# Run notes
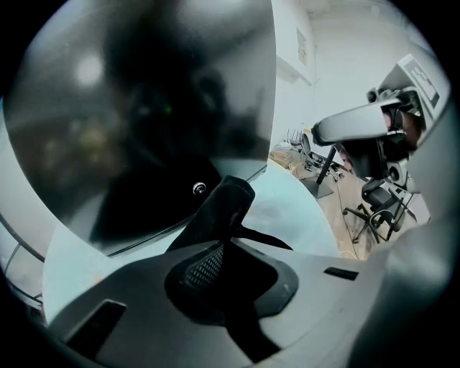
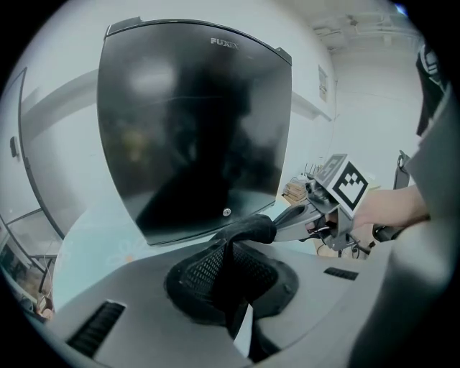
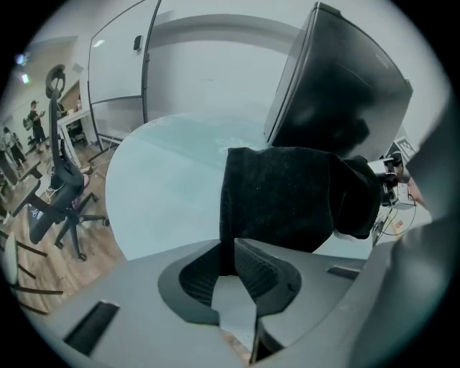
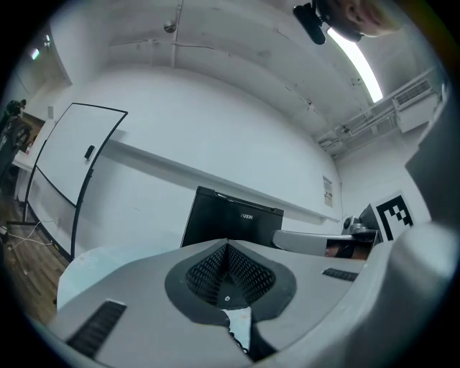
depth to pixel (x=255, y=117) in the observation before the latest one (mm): 733
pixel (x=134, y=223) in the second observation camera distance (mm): 170
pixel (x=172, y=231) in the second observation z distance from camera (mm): 215
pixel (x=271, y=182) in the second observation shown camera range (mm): 299
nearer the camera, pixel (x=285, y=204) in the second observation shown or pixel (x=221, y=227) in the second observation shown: pixel (x=221, y=227) in the second observation shown
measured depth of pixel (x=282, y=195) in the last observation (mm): 1135
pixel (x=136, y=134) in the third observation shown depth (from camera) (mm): 240
